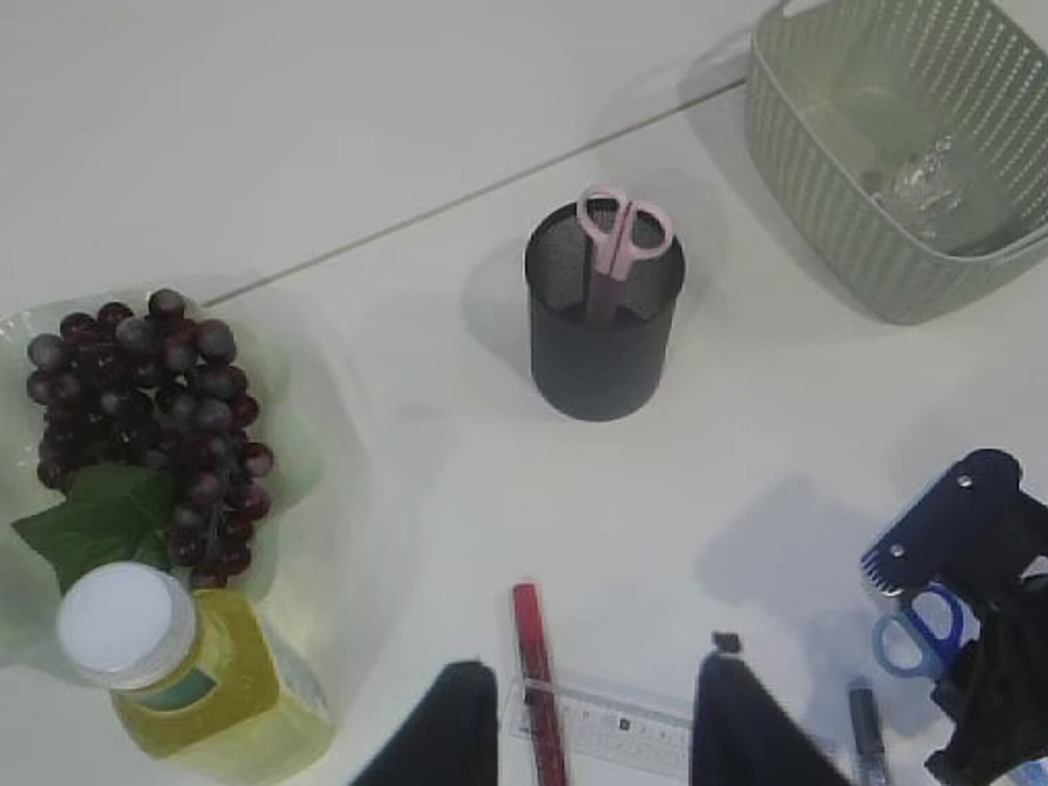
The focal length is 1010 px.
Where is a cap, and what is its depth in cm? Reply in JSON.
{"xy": [129, 615], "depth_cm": 33.9}
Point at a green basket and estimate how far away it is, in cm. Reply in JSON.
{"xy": [858, 81], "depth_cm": 69.9}
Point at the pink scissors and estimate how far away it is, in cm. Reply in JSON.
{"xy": [621, 253], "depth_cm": 54.5}
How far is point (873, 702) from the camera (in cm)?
53.0
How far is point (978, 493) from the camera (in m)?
0.414
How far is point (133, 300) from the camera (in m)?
0.596
